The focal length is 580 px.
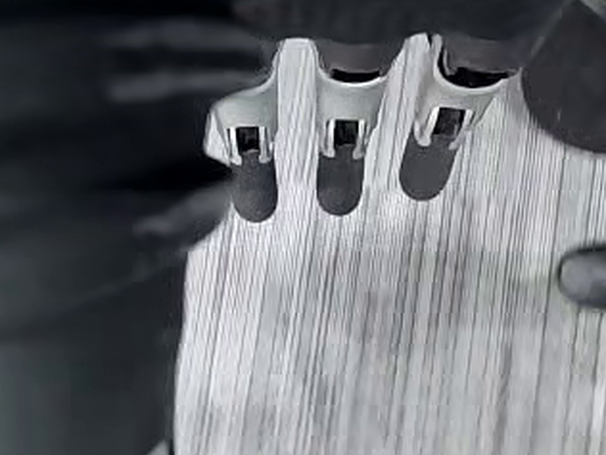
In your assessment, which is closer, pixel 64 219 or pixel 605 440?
pixel 64 219

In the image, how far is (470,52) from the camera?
10.2 cm

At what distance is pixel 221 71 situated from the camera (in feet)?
0.206

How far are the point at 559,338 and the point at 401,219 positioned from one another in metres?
0.179

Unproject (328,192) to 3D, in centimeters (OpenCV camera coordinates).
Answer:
(0.8, -1.0, 17.4)

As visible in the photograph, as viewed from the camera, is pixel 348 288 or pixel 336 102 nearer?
pixel 336 102

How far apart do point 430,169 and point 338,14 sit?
0.086 meters

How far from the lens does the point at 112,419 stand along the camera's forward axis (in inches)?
2.38

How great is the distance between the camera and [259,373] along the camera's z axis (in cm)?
57.8

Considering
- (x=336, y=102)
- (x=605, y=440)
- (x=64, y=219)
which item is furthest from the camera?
(x=605, y=440)

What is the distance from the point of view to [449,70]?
0.115 metres

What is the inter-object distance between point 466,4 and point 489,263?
0.494 meters

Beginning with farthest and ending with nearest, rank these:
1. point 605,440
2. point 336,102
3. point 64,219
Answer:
point 605,440 → point 336,102 → point 64,219

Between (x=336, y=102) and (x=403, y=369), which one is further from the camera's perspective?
(x=403, y=369)

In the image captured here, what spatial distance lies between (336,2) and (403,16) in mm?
12

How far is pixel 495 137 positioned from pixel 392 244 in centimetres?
14.4

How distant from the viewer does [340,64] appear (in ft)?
0.373

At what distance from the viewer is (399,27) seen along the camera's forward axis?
84mm

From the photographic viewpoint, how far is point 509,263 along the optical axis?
54.1cm

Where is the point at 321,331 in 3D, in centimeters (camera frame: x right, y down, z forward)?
(1.8, 10.2, 56.9)

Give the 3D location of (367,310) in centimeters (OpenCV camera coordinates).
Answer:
(6.3, 8.0, 56.2)

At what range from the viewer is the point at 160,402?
6.8cm

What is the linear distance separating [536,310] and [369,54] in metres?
0.479
